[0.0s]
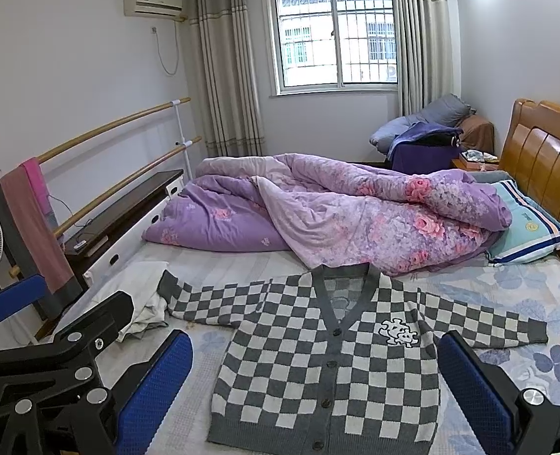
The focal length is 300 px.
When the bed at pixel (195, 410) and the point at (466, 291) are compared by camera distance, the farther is the point at (466, 291).
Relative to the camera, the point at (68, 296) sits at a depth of 159 cm.
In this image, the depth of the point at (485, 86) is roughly 204 cm.
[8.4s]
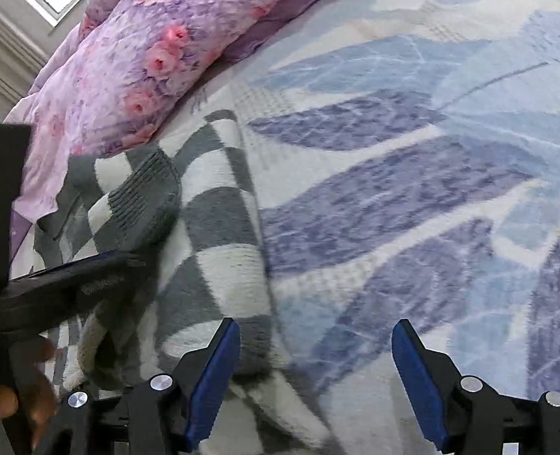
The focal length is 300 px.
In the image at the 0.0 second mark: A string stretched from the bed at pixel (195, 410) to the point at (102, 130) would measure 211 cm.
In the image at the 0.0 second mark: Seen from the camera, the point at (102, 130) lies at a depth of 196 cm.
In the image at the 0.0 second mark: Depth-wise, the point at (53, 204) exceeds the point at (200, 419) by 120 cm.
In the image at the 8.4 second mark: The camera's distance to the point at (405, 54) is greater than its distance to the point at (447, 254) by 9 cm.
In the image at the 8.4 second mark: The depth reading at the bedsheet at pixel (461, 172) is 19 cm.
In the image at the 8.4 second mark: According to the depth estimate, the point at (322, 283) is 20 cm from the camera.
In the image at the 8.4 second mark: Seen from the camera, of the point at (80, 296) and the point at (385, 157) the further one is the point at (385, 157).
